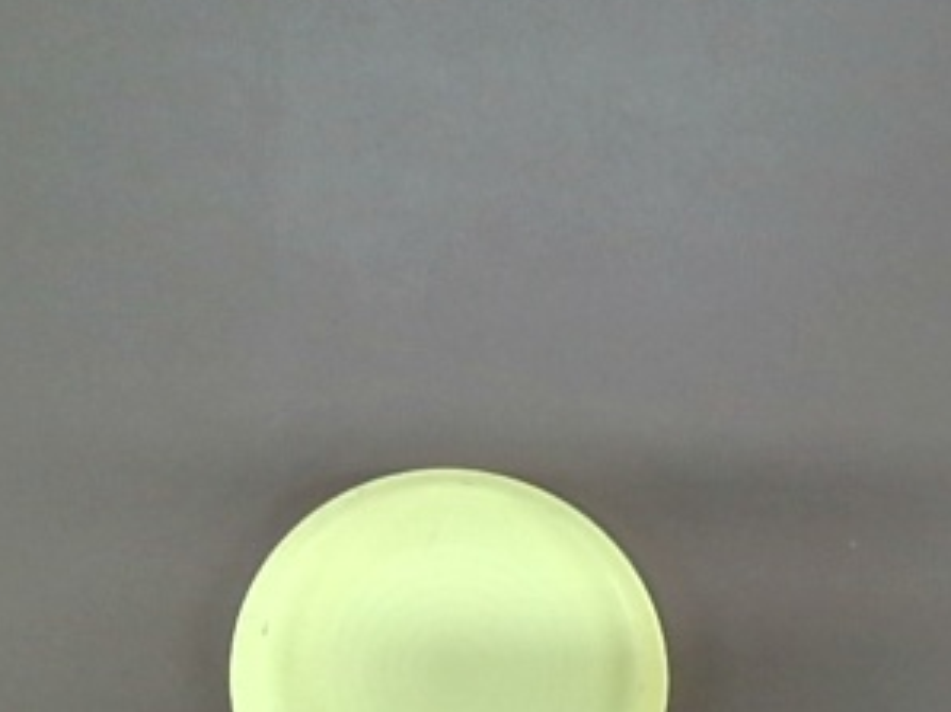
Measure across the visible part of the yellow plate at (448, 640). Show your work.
Actual size ≈ 18.4 cm
Edge pixels: (231, 678), (665, 678)
Size in the image = 665 − 231 = 434 px
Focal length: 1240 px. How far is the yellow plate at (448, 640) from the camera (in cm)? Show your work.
Depth = focal length × actual size / size in the image = 1240 × 18.4 / 434 = 52.6 cm
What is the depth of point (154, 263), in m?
0.511
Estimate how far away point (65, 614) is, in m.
0.536
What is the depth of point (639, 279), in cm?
51.3
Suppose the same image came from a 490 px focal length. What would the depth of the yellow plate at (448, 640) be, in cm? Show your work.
Depth = focal length × actual size / size in the image = 490 × 18.4 / 434 = 20.8 cm
